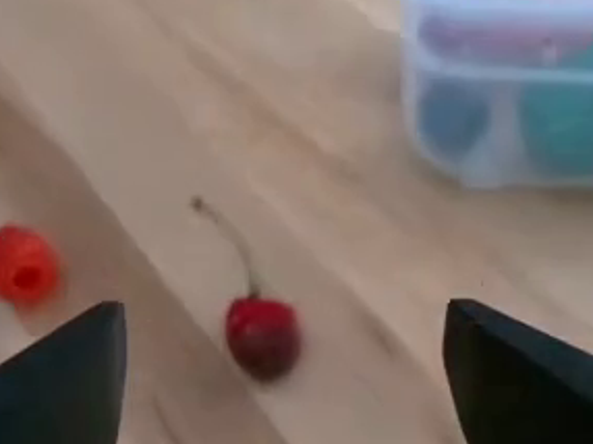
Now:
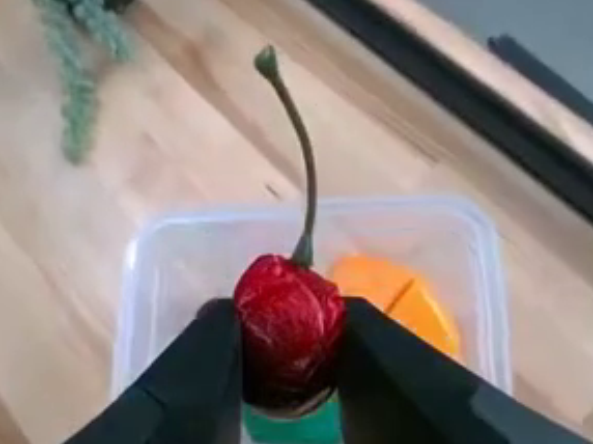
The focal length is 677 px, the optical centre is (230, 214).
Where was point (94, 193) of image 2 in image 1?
out of view
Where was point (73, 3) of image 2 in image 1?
out of view
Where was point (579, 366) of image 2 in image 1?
out of view
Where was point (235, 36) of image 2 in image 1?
out of view
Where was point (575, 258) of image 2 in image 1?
out of view
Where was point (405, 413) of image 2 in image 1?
on the gripper
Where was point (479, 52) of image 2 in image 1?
out of view
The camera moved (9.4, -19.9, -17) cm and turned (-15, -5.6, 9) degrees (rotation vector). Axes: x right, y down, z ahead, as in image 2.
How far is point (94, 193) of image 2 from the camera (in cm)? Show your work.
Same point in image 1: out of view, so can't triangulate
Depth by eye ≈ 45.3 cm
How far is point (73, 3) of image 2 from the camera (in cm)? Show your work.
Same point in image 1: out of view, so can't triangulate
Depth by eye ≈ 44.3 cm
